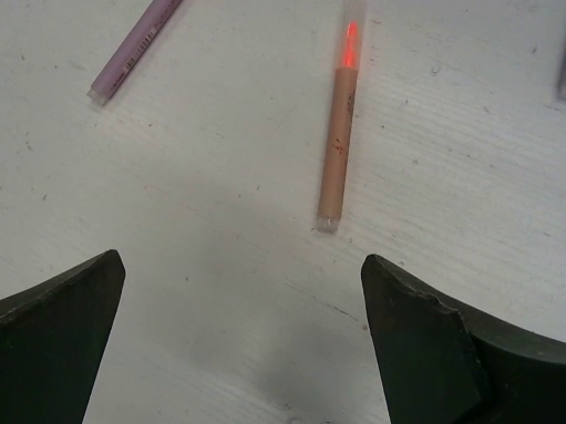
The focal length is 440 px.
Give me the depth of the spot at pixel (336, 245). It's roughly 21.3 centimeters from the lens.
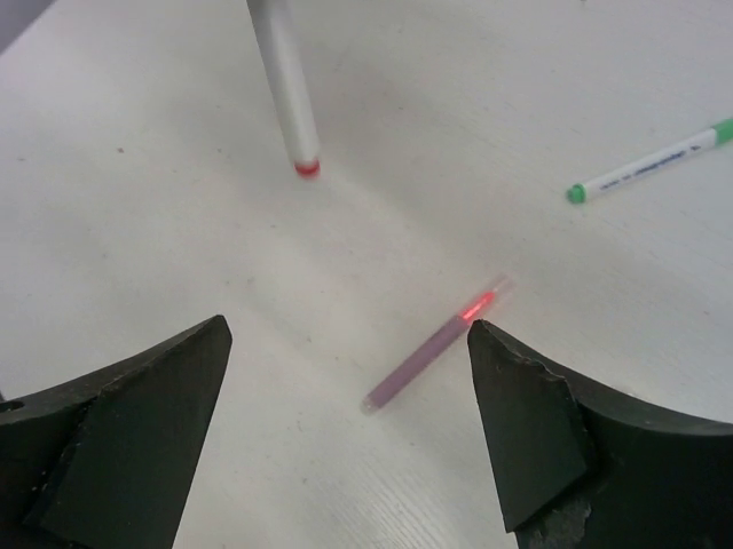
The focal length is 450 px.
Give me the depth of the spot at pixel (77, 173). It's roughly 41.8 centimeters from the lens.
